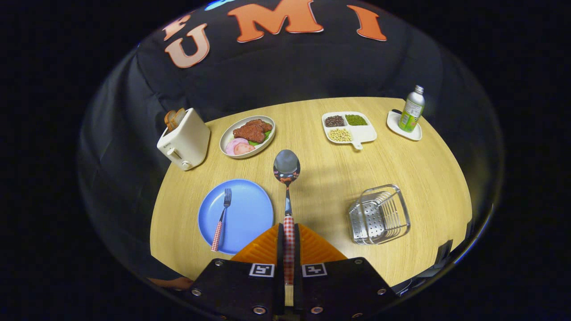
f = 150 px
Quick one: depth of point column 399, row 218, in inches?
~9.2 inches
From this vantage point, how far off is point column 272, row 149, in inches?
~17.0 inches
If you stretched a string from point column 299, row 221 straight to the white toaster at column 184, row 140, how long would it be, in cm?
~41.8 centimetres
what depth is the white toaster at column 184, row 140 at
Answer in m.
~0.360 metres
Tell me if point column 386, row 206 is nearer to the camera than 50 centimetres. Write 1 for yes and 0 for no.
1
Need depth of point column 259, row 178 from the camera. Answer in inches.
~14.8 inches
